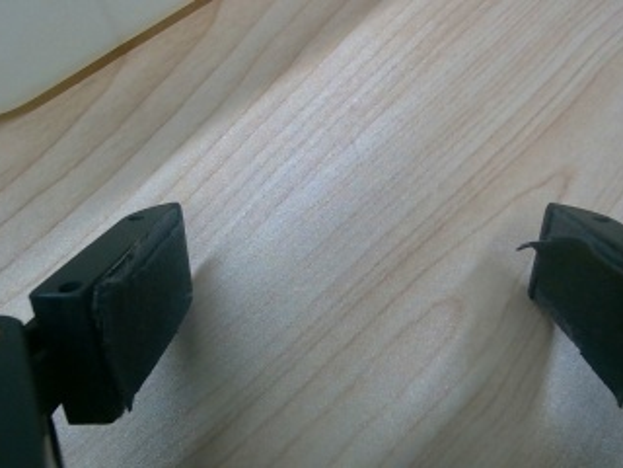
Between the surface at (34, 275) and the surface at (252, 73), the object deeper in the scene is the surface at (252, 73).
Between the surface at (222, 287) and the surface at (355, 77), the object deeper in the scene is the surface at (355, 77).
Between the surface at (55, 43) and the surface at (427, 431), the object deeper in the scene is the surface at (55, 43).
Relative to the camera, the surface at (462, 158) sits at a depth of 4.5 inches.
